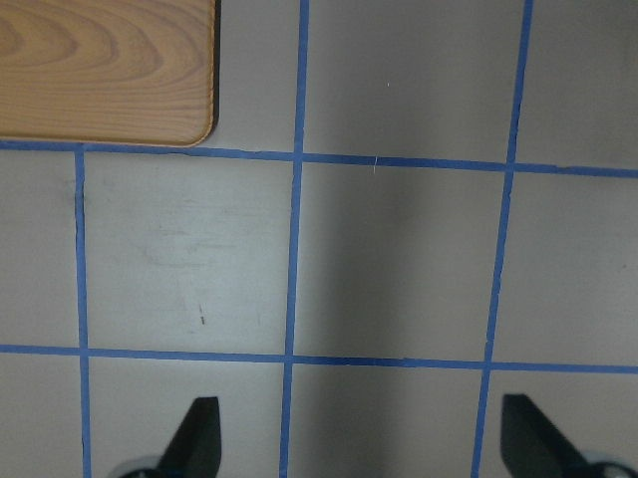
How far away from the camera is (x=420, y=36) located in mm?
500

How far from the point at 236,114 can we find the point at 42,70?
0.694 ft

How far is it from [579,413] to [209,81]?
0.59 m

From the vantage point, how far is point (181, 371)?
21.65 inches

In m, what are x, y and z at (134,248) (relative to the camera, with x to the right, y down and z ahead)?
(-0.216, 0.012, 0.526)

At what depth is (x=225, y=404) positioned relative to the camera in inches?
21.96

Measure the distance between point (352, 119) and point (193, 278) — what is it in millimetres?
256

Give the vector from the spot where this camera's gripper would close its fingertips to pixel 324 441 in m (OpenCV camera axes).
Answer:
(-0.010, 0.193, 0.408)

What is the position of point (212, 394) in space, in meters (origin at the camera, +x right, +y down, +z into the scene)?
(-0.133, 0.189, 0.555)

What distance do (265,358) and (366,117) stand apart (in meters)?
0.30

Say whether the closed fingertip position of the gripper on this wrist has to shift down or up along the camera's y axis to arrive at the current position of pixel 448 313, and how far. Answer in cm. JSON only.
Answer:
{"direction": "down", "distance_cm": 3.1}

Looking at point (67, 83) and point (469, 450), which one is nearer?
point (67, 83)

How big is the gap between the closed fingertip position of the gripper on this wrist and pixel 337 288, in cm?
37.9

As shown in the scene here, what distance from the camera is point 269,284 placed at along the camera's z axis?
21.14 inches

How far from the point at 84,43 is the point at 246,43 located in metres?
0.17

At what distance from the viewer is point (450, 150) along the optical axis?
51.9 centimetres

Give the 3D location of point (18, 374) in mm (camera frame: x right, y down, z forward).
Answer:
(-362, 163, 545)

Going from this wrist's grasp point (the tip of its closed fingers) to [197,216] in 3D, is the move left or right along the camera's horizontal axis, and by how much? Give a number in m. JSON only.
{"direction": "left", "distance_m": 0.154}

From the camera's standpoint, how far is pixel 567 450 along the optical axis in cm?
11.2

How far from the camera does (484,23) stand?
1.638 ft

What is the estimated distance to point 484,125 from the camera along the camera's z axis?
0.52 m

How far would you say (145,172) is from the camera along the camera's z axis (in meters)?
0.51

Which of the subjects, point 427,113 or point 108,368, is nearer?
point 427,113

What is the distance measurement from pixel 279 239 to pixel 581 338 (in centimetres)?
38.4

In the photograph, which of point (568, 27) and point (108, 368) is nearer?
point (568, 27)
